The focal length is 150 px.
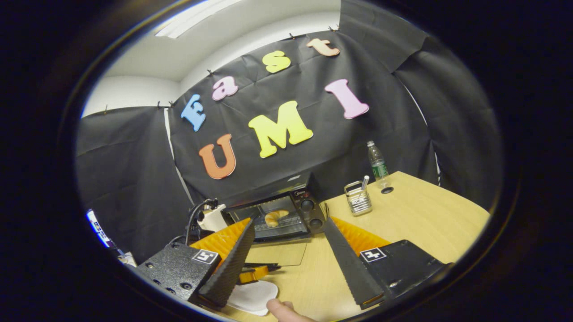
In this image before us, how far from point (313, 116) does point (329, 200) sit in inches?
21.32

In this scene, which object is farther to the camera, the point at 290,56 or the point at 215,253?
the point at 290,56

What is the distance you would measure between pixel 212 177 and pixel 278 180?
0.498 m

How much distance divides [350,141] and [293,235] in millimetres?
606

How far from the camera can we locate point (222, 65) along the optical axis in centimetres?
94.7

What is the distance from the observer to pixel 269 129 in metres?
0.878

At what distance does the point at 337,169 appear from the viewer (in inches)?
29.92

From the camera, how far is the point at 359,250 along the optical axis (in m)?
0.074

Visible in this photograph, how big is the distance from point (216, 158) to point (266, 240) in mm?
753

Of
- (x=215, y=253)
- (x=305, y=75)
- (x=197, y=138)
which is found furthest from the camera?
(x=197, y=138)

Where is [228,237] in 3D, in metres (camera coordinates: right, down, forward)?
(-0.049, 0.069, 0.098)

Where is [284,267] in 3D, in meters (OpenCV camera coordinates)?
(-0.008, 0.313, 0.291)

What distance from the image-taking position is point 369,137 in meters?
0.703

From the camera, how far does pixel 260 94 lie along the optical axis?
0.894 metres

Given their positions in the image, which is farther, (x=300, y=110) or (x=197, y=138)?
(x=197, y=138)

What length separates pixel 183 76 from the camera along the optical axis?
1.171 metres

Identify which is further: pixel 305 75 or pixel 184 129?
pixel 184 129

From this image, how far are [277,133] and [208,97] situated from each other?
2.452 ft

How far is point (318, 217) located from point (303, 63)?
3.537 ft

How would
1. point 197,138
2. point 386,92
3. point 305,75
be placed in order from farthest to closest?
point 197,138, point 305,75, point 386,92

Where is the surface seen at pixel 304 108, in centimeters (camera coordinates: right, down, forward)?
(10.2, -38.7, 81.3)

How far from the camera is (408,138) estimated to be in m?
0.622

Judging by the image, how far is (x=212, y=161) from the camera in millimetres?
941
